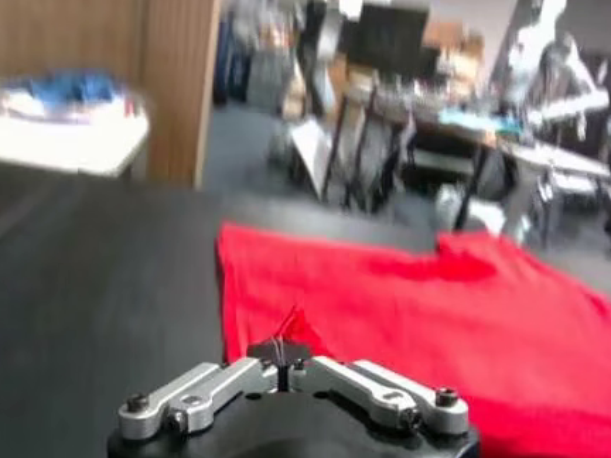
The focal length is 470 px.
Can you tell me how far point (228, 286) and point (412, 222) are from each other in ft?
9.604

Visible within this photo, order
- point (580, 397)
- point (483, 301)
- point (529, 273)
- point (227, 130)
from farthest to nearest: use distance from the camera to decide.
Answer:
point (227, 130) → point (529, 273) → point (483, 301) → point (580, 397)

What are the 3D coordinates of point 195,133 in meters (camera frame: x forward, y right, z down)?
(1.073, -0.258, -0.223)

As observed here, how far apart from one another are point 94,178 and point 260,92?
5725 millimetres

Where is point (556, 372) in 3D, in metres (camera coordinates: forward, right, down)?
(0.449, 0.230, 0.133)

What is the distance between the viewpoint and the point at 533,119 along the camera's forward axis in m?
2.592

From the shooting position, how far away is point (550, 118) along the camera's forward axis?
2.615m

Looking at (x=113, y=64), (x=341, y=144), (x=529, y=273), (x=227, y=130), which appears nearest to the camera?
(x=529, y=273)

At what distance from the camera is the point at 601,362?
48.4 centimetres

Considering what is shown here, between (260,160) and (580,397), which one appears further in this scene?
(260,160)

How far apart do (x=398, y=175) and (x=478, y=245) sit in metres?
3.562

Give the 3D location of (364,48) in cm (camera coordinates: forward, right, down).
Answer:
(223.7, 26.9, -84.7)

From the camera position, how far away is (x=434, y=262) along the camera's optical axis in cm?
61.4

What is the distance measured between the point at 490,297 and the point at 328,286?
203mm

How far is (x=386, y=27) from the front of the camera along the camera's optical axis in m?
2.181

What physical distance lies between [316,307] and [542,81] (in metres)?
2.818

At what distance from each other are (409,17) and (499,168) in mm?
1409

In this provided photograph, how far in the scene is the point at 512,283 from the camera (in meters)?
0.612

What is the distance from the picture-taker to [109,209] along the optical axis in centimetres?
55.3

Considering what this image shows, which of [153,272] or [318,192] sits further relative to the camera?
[318,192]

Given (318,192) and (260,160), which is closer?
(318,192)

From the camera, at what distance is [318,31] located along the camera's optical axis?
9.619ft

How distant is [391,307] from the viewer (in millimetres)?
488
